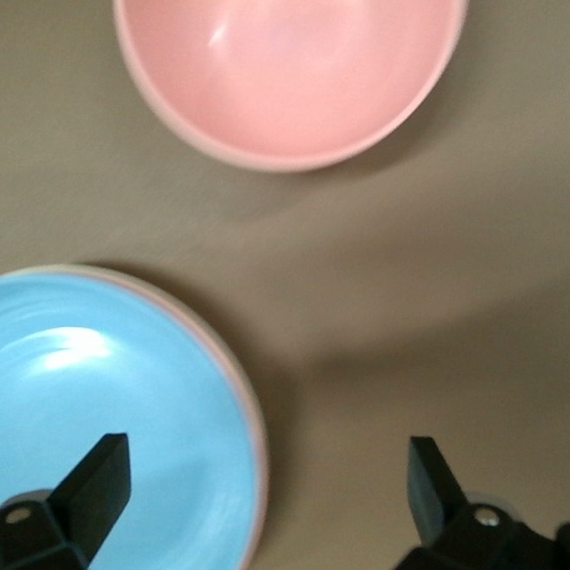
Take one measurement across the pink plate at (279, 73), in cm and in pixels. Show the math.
Actual size ≈ 12.4 cm
Opposite edges: (130, 73), (441, 73)
Size in the image = 441 - 130 = 311 px
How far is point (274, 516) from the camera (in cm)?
26.8
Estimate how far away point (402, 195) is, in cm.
24.4
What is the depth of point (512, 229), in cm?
24.2
